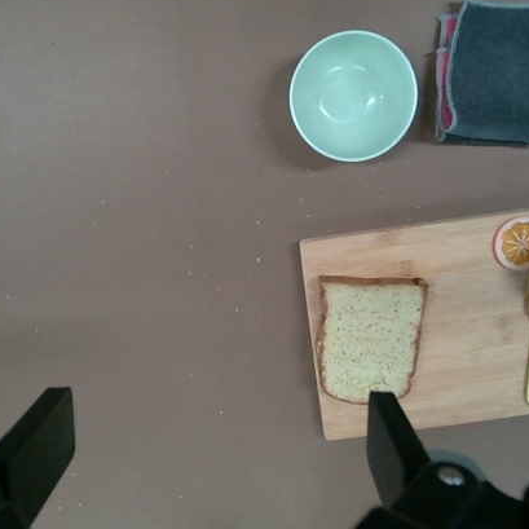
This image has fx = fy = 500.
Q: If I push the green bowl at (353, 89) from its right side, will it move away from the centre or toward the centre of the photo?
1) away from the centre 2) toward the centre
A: 2
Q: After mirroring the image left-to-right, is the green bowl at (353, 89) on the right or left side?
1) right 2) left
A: 2
